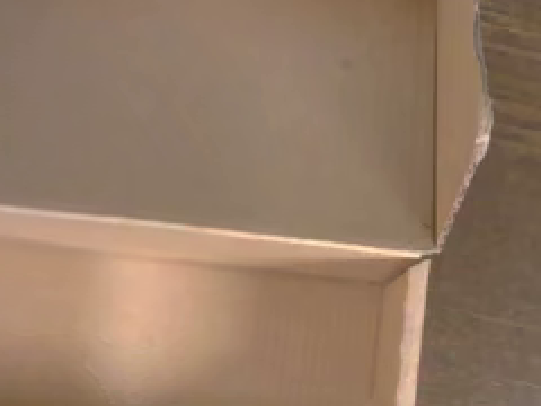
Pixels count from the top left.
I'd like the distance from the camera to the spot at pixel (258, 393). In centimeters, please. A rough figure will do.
27

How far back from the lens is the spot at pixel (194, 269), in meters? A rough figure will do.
0.28

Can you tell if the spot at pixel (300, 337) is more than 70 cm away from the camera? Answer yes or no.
no

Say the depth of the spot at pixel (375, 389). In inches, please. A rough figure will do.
9

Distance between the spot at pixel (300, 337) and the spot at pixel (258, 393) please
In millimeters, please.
26

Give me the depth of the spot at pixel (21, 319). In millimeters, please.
280

